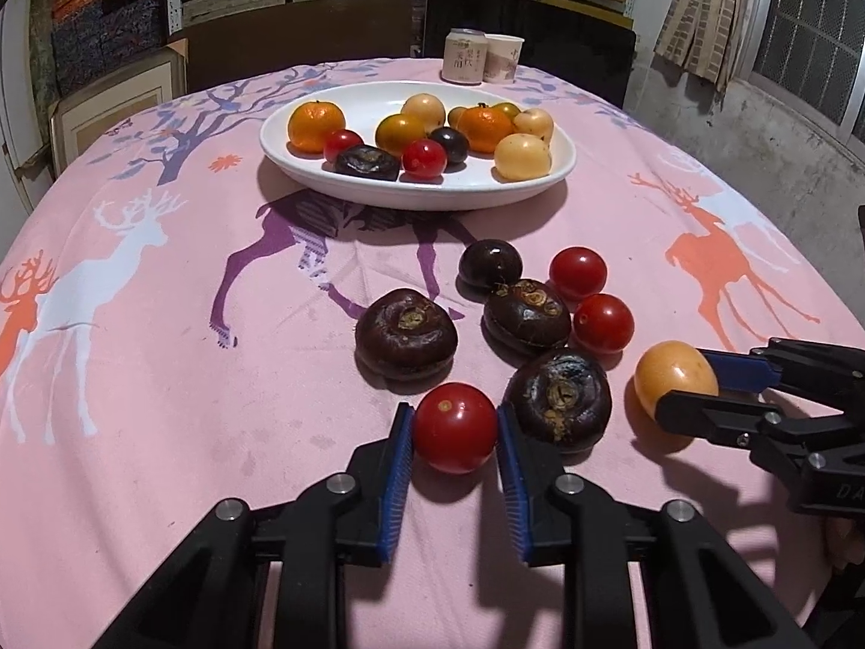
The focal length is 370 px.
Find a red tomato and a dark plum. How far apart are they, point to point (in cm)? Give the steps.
Red tomato: pixel (455, 436), depth ~ 10.6 cm
Dark plum: pixel (489, 265), depth ~ 17.7 cm
Gap across the image ~ 6.4 cm
Depth gap = 17.7 - 10.6 = 7.1 cm
Distance = sqrt(gap across the image**2 + depth gap**2) = sqrt(6.4**2 + 7.1**2) = 9.6 cm
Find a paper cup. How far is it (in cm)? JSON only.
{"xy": [503, 57], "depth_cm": 47.7}
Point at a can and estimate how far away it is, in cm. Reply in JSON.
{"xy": [461, 57], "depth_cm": 45.2}
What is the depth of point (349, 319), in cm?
17.1
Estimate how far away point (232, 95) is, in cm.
41.5
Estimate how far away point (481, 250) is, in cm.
18.0
